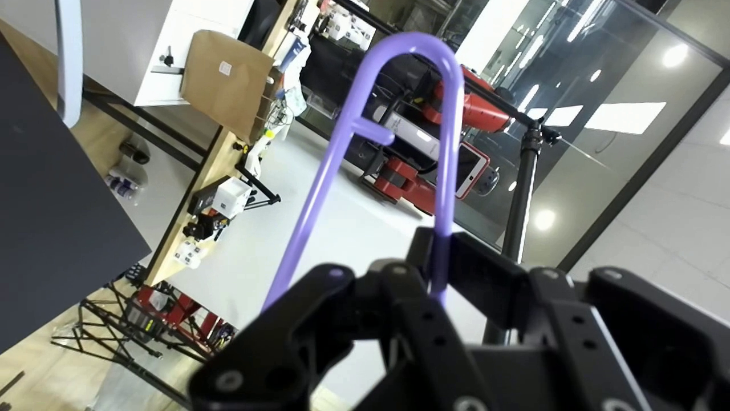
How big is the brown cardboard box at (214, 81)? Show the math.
Actual size ≈ 28.6 cm
Edges: (184, 72), (269, 99)
Size in the image = √((269 − 184)² + (99 − 72)²) = 89 px
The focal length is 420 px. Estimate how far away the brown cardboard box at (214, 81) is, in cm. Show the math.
Distance from the camera = focal length × actual size ÷ size in the image = 420 × 28.6 ÷ 89 = 135.0 cm
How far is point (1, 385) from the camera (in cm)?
256.6
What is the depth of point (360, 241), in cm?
218.4
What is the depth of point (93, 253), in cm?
82.1
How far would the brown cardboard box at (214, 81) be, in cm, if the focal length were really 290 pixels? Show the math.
Distance from the camera = focal length × actual size ÷ size in the image = 290 × 28.6 ÷ 89 = 93.2 cm
